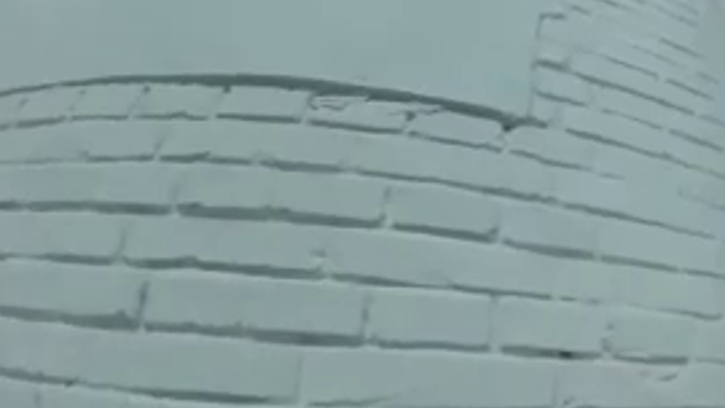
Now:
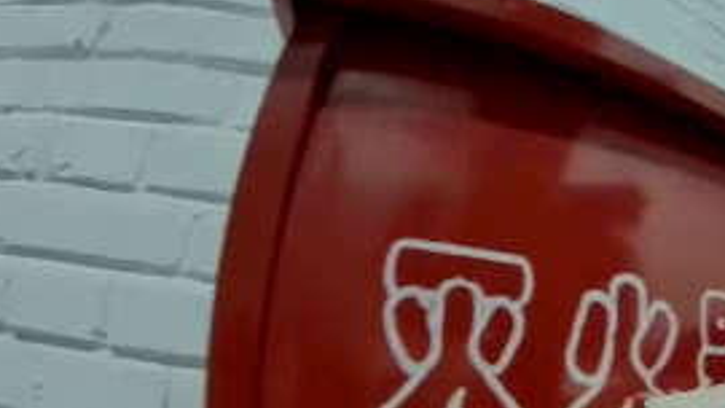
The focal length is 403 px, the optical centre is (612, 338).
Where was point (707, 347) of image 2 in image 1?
out of view
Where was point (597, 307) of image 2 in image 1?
out of view
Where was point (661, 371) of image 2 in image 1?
out of view
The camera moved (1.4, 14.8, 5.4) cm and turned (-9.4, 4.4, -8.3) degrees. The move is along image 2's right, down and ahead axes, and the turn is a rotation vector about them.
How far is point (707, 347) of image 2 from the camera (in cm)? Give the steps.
Match in image 1: out of view, so can't triangulate
Depth by eye ≈ 17.1 cm
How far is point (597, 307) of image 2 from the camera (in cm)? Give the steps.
Match in image 1: out of view, so can't triangulate
Depth by eye ≈ 14.5 cm
